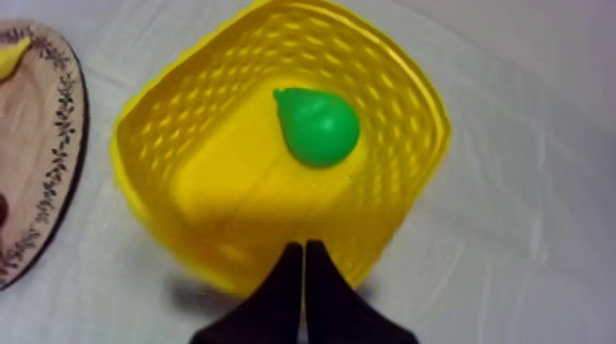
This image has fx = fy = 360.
(1) 1 inch of clearance, enough for the pear? Answer in JSON.
Solution: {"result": false}
(2) Please compute the straight-line distance between the pear at (x=319, y=127) and the yellow basket at (x=157, y=175). Answer in inches. Round it. Answer in JSON.
Solution: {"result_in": 5}
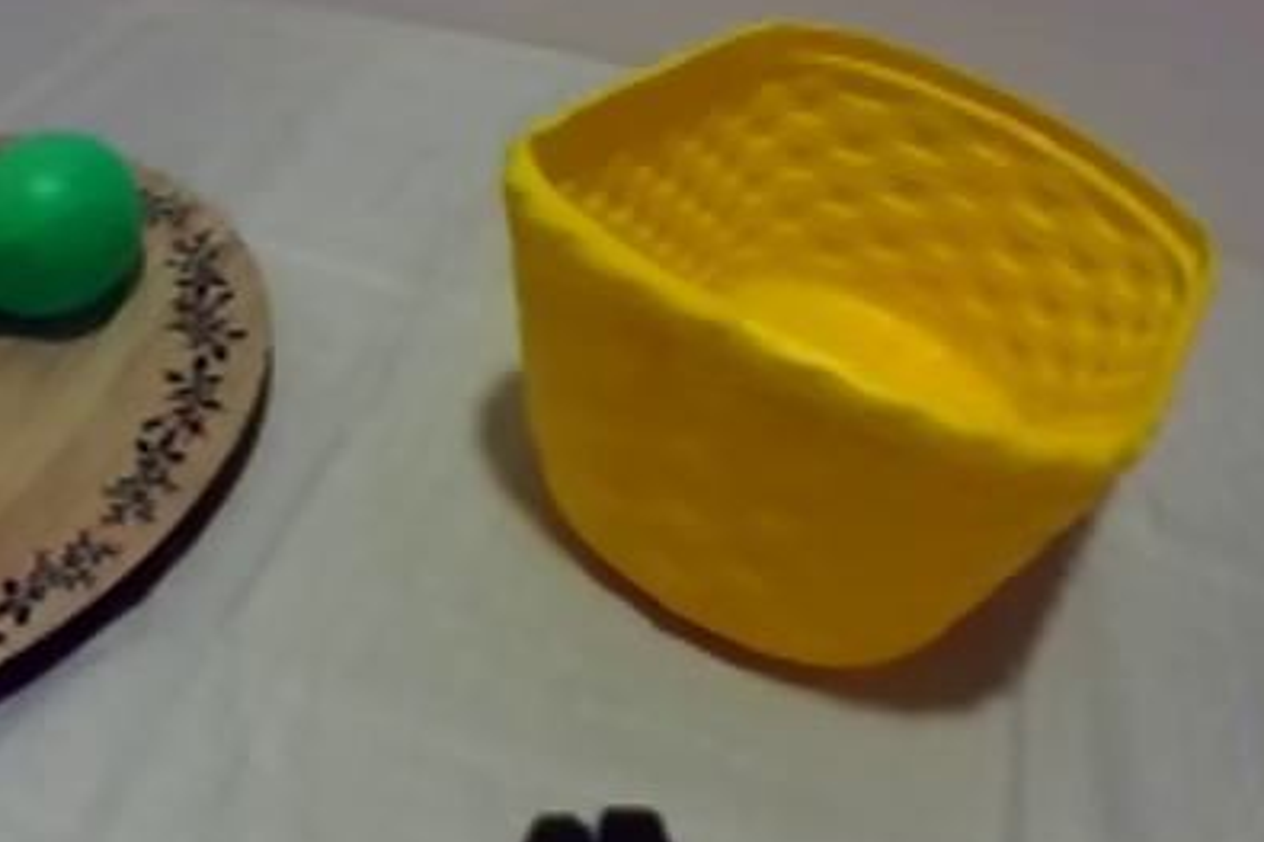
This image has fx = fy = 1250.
(3) 2.8 inches of clearance, enough for the yellow basket? Answer in JSON.
Solution: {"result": false}
